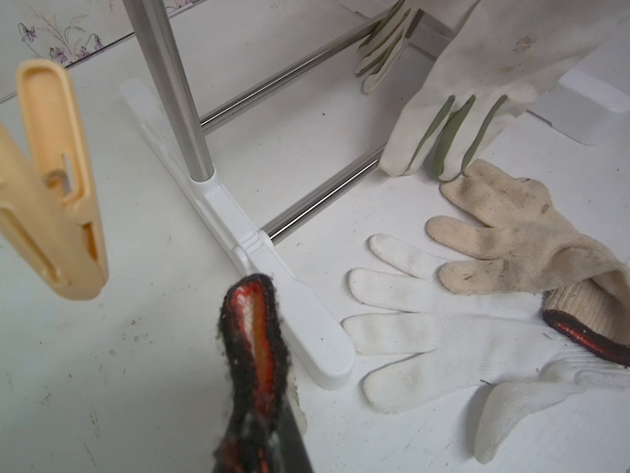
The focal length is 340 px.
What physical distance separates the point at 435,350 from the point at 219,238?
0.665 ft

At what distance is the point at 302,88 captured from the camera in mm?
446

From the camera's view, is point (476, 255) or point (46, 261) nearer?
point (46, 261)

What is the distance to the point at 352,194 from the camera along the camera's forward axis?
367 mm

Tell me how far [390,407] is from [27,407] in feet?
0.94

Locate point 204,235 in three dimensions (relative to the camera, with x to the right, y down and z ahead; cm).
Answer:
(-11.3, -0.2, 33.7)

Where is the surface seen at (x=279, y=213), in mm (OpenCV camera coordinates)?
(-39, -23, 353)

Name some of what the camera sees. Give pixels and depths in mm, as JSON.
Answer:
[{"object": "off-white canvas gloves", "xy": [496, 71], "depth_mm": 307}]

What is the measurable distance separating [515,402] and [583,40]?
267mm

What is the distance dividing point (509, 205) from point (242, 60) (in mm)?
370

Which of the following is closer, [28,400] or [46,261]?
[46,261]

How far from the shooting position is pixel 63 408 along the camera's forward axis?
0.846ft

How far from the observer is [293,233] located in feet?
1.12

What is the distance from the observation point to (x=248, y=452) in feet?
0.24

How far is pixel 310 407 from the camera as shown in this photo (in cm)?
27.3

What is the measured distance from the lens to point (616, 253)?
34.9cm

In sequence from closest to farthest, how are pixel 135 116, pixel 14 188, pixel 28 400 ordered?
pixel 14 188
pixel 28 400
pixel 135 116

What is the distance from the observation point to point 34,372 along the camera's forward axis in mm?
267
